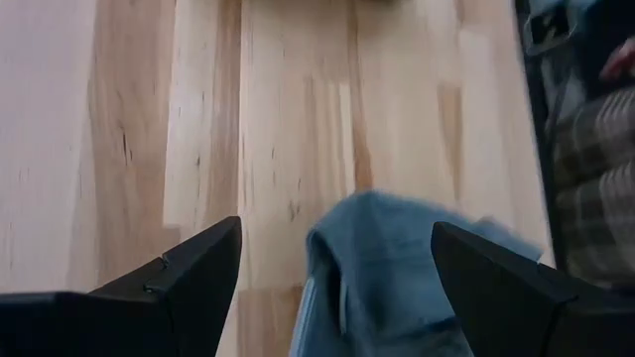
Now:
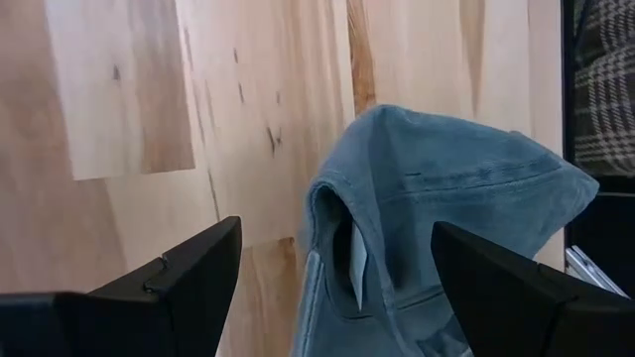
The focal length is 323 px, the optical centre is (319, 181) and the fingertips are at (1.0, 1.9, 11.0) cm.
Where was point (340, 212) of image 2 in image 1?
[329, 258]
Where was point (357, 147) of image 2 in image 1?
[342, 212]
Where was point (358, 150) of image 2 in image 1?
[342, 213]
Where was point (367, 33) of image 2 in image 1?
[366, 136]
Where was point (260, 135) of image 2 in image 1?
[284, 208]
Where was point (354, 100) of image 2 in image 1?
[355, 188]
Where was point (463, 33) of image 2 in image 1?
[445, 138]
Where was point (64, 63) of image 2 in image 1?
[171, 154]
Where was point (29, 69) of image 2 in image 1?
[151, 156]
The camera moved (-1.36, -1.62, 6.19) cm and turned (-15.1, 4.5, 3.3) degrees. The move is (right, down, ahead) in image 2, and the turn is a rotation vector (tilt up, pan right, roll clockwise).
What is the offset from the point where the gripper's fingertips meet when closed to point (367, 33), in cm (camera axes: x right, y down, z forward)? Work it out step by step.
Match in image 1: (366, 136)
Lens distortion: small
Corrected for the turn = (366, 136) rotated by (15.1, -4.5, -3.3) degrees = (337, 42)
Disparity in x = 337 - 367 = -30 px
Pixels from centre = 337 - 319 = 18 px
Depth = (focal length * move right - pixels from centre * move ahead) / disparity = (323 * (-1.36) - 18 * 6.19) / (-30) = (-439.28 - 111.42) / (-30) = -550.7 / (-30) = 18.4 cm
Right of the camera = (x - centre x) * depth / focal length = (367 - 319) * 18.4 / 323 = 2.7 cm
Down from the camera = (y - centre y) * depth / focal length = (33 - 181) * 18.4 / 323 = -8.4 cm
Offset = (right, down, depth) - fingertips = (2.7, -8.4, 18.4) - (1.0, 1.9, 11.0) = (1.7, -10.3, 7.4) cm
Between the fingers? no
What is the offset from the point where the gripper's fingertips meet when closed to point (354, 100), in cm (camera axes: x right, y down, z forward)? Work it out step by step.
Match in image 1: (355, 188)
Lens distortion: small
Corrected for the turn = (355, 188) rotated by (15.1, -4.5, -3.3) degrees = (328, 100)
Disparity in x = 328 - 354 = -26 px
Pixels from centre = 328 - 319 = 9 px
Depth = (focal length * move right - pixels from centre * move ahead) / disparity = (323 * (-1.36) - 9 * 6.19) / (-26) = (-439.28 - 55.71) / (-26) = -494.99 / (-26) = 19.0 cm
Right of the camera = (x - centre x) * depth / focal length = (354 - 319) * 19.0 / 323 = 2.1 cm
Down from the camera = (y - centre y) * depth / focal length = (100 - 181) * 19.0 / 323 = -4.8 cm
Offset = (right, down, depth) - fingertips = (2.1, -4.8, 19.0) - (1.0, 1.9, 11.0) = (1.1, -6.7, 8.0) cm
Between the fingers? no
